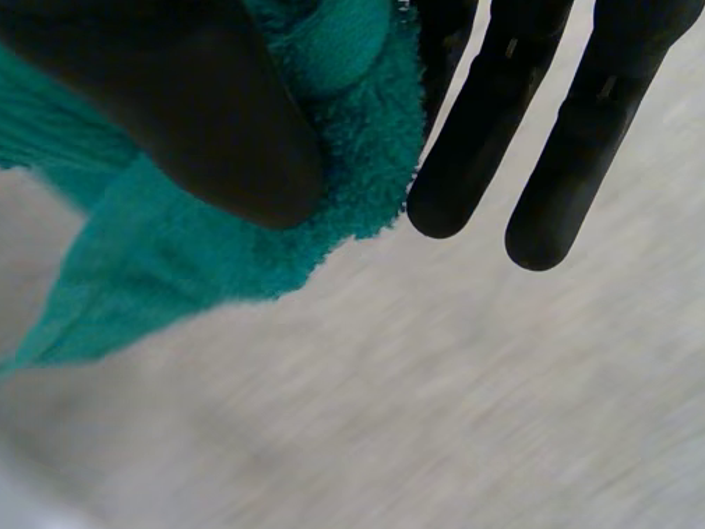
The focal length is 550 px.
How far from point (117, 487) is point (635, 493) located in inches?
20.76

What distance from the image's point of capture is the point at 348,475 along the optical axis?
0.560m

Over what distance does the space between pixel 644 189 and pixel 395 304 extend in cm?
30.0

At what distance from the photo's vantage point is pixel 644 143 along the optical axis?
58.9 centimetres

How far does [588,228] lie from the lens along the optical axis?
581 millimetres

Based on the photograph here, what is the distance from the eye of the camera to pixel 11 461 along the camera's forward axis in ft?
1.813

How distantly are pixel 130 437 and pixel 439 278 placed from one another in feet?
1.151

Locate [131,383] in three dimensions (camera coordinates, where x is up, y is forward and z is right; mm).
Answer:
(-119, 561, -222)

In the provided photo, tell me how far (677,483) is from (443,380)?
269 mm

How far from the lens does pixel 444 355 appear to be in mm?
569

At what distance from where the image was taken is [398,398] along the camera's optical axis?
0.565m

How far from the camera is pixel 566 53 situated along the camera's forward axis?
594mm

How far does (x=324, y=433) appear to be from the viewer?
1.843 feet

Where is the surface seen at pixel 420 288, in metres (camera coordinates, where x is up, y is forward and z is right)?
(-0.024, 0.573, 0.071)

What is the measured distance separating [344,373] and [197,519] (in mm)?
205

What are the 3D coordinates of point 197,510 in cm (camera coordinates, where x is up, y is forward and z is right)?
(-24.5, 55.5, -15.4)

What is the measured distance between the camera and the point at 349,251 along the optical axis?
1.884 feet

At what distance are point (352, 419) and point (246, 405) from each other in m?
0.108
